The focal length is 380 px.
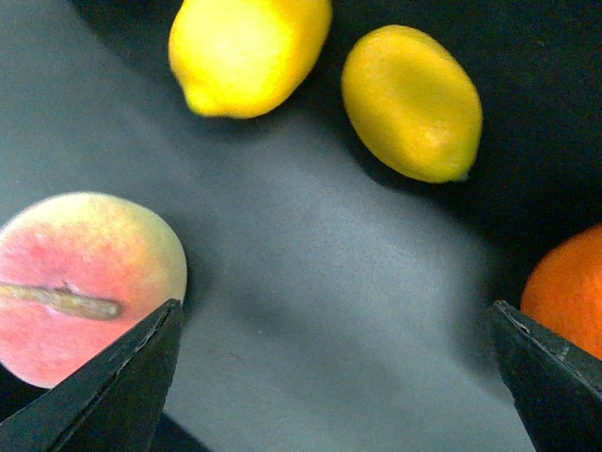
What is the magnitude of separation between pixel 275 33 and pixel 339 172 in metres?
0.073

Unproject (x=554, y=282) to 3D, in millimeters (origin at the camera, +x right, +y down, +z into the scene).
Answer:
(104, 21, 153)

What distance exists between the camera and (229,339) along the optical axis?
18.3 cm

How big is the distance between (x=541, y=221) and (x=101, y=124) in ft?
0.783

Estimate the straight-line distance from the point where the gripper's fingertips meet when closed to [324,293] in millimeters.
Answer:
88

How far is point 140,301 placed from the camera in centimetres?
15.0

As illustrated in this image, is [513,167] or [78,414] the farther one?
[513,167]

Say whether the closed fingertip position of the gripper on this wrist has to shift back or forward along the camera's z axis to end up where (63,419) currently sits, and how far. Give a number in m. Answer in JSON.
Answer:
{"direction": "back", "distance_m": 0.039}

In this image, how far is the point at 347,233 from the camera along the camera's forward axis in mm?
193

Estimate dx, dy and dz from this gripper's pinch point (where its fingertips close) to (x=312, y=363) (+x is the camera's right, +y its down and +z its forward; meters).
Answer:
(-0.002, 0.042, 0.082)

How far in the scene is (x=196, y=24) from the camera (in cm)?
15.8

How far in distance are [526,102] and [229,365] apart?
211mm

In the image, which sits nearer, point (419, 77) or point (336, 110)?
point (419, 77)

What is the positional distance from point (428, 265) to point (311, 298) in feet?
0.204

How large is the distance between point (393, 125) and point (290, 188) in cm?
6.0

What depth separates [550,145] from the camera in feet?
0.662

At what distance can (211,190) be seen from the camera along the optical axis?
0.193 metres

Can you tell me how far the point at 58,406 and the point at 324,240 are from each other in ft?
0.464

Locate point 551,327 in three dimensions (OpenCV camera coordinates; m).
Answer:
(0.095, 0.036, 0.141)

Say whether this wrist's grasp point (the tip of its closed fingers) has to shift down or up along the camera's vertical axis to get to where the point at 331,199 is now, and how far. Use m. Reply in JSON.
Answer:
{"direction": "up", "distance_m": 0.039}

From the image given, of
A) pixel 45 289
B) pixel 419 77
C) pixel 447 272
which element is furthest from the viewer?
pixel 447 272

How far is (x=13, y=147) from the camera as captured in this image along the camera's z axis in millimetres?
196

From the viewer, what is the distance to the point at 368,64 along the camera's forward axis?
166mm

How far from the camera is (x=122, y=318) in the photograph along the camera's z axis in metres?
0.140

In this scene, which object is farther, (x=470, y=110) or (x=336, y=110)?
(x=336, y=110)

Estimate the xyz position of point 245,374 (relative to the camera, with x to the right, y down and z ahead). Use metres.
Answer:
(-0.027, 0.069, 0.181)

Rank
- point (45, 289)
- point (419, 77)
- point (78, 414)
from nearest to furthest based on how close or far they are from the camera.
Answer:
point (78, 414) < point (45, 289) < point (419, 77)
